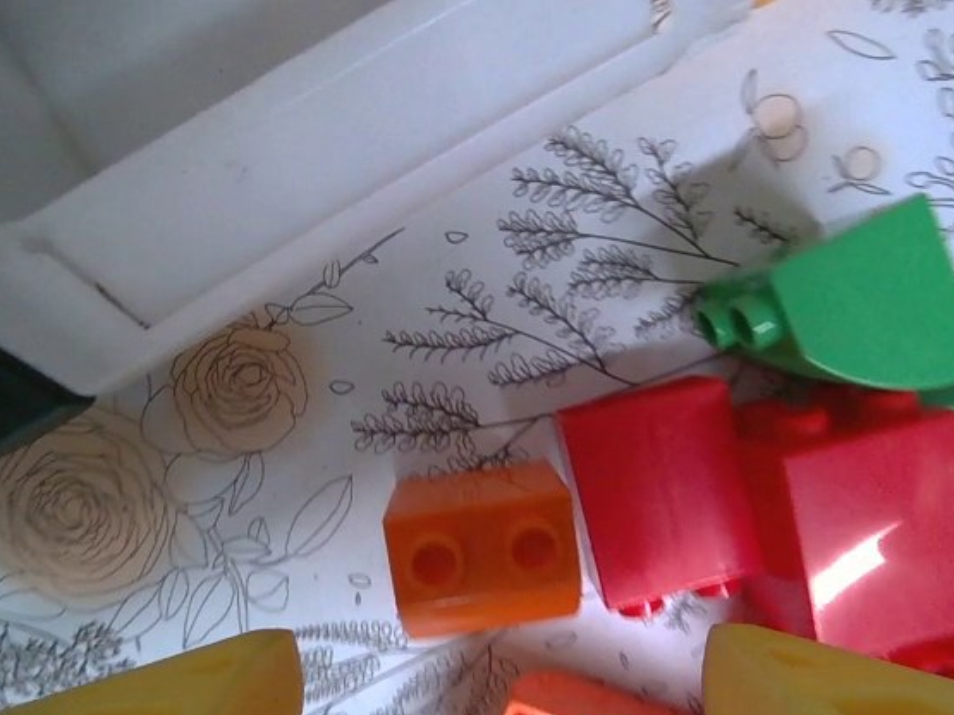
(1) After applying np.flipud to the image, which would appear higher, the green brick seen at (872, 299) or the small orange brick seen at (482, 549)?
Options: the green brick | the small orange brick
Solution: the small orange brick
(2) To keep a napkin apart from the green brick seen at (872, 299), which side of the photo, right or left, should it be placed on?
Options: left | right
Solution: left
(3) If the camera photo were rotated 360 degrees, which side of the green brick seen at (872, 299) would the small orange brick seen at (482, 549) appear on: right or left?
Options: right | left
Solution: left
